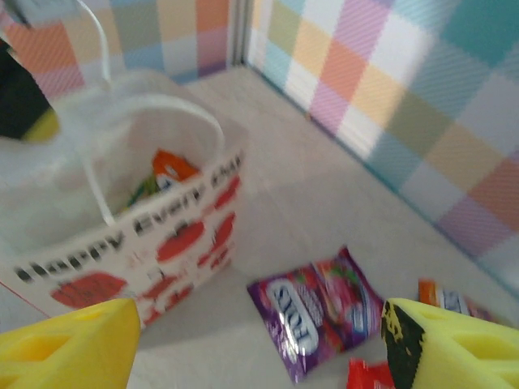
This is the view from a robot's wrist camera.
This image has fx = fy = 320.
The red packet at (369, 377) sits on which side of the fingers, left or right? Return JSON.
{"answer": "right"}

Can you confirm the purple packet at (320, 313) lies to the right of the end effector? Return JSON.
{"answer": true}

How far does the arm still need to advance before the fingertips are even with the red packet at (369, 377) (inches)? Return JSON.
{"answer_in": 7}

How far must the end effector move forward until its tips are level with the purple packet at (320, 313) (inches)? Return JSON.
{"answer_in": 9}

